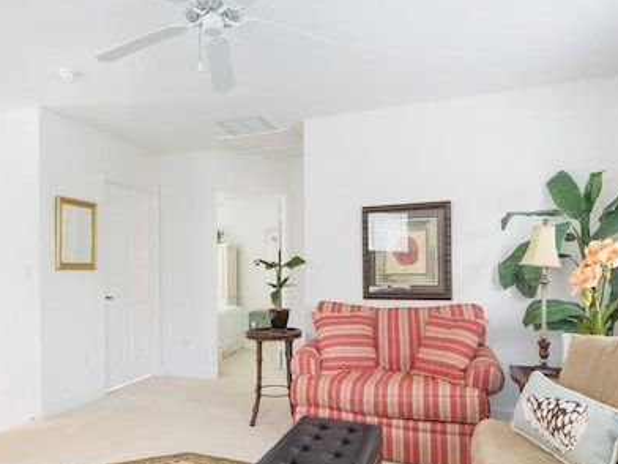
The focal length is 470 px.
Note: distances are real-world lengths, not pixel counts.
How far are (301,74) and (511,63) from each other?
138 centimetres

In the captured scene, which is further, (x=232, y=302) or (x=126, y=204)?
(x=232, y=302)

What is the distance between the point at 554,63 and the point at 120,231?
4.01 metres

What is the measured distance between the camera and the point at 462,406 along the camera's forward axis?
112 inches

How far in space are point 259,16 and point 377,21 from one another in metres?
0.63

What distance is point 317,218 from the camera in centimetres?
428

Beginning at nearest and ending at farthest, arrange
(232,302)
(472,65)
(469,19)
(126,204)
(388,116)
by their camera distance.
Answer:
(469,19), (472,65), (388,116), (126,204), (232,302)

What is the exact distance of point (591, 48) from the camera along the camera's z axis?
3223mm

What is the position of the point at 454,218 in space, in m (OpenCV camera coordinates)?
(1.14, -0.09, 3.94)

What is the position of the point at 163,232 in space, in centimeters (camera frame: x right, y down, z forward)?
(-170, 2, 531)

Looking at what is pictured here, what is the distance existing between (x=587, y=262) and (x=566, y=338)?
485 millimetres

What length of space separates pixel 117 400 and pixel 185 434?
121 centimetres

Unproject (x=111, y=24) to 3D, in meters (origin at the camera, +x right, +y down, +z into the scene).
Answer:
(-1.06, -1.09, 2.52)

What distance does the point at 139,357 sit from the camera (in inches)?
195

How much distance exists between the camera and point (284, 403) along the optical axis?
167 inches

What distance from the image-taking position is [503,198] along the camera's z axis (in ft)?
12.7

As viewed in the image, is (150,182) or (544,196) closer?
(544,196)

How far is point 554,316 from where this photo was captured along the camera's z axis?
10.4ft

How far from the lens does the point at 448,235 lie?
3918 millimetres

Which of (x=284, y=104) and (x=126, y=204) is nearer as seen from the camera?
(x=284, y=104)

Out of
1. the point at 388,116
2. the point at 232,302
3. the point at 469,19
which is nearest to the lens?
the point at 469,19

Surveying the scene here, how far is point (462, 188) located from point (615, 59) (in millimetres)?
1219

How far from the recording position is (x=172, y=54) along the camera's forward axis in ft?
9.55
